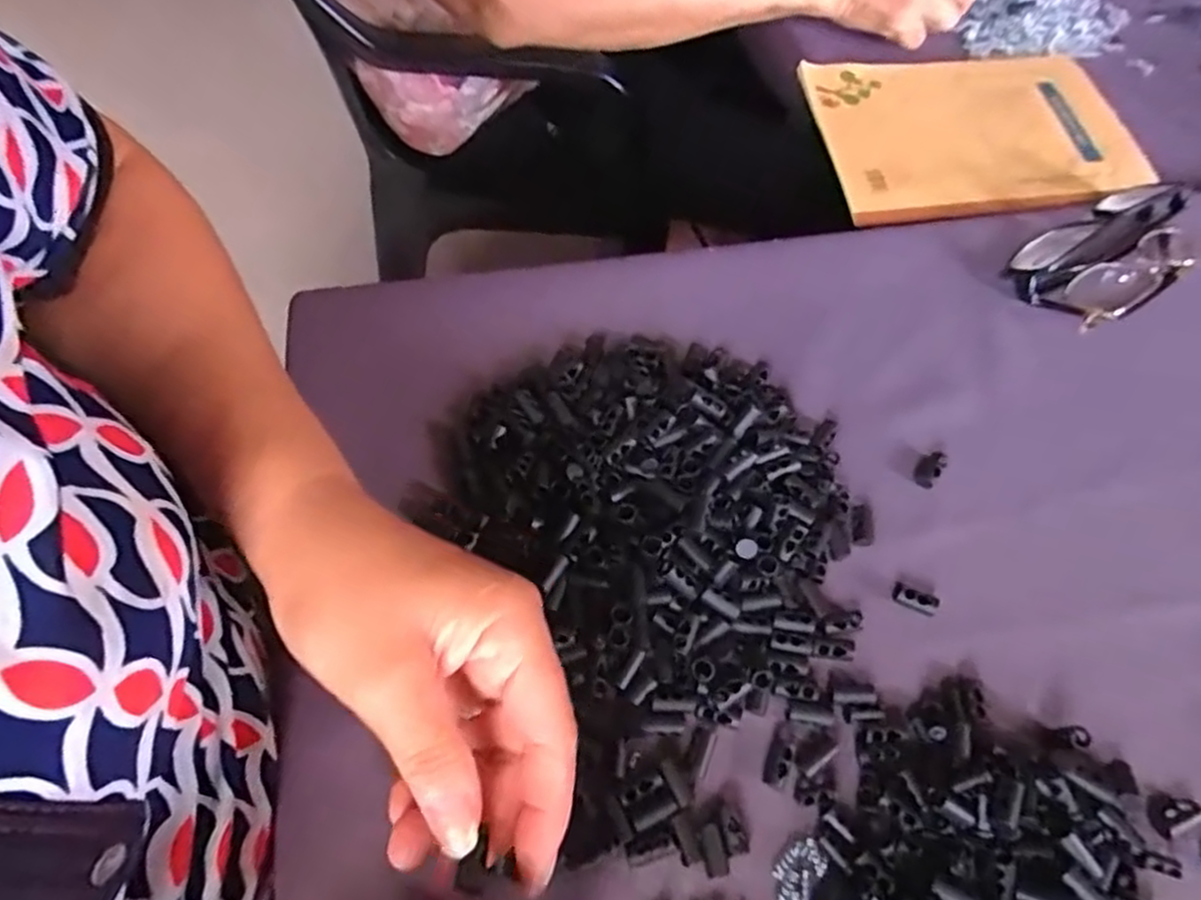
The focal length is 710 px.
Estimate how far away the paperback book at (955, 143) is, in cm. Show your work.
Edges: (826, 145), (1134, 138)
Actual span ≈ 21.0 cm
Span in pixels = √((1134 − 826)² + (145 − 138)²) = 308 px
Depth = focal length × actual span ÷ span in pixels = 710 × 21.0 ÷ 308 = 48.4 cm
